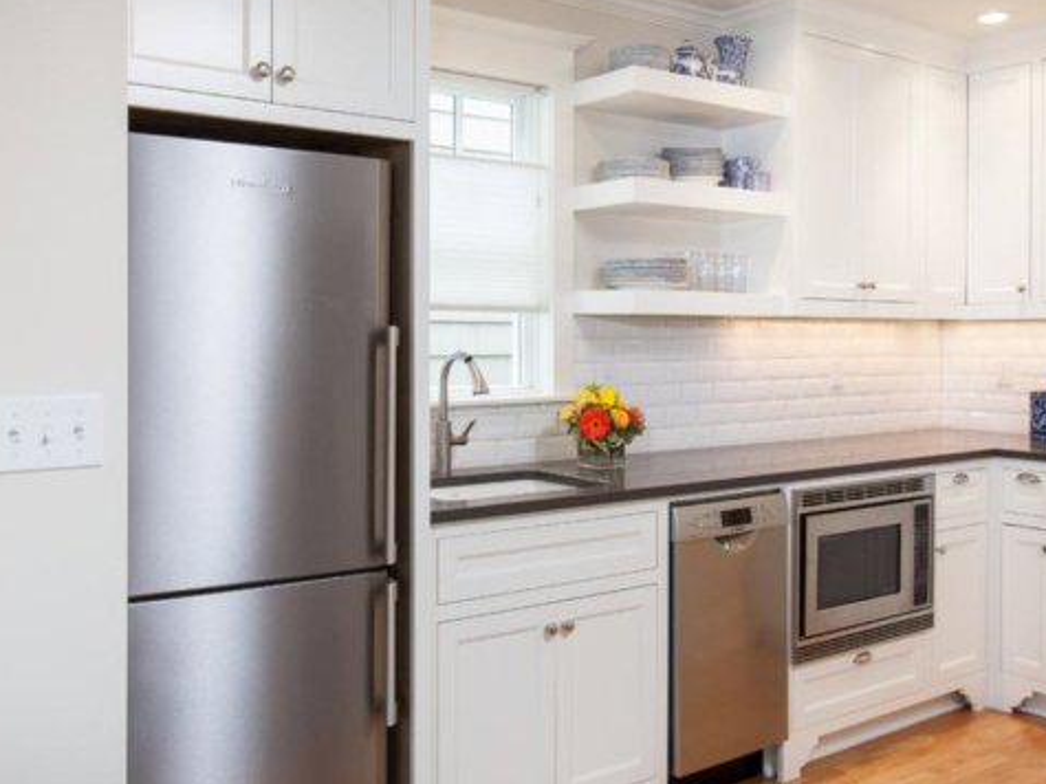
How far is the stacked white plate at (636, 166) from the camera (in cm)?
363.3
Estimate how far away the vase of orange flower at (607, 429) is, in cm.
322.9
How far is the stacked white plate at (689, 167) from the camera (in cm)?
377.1
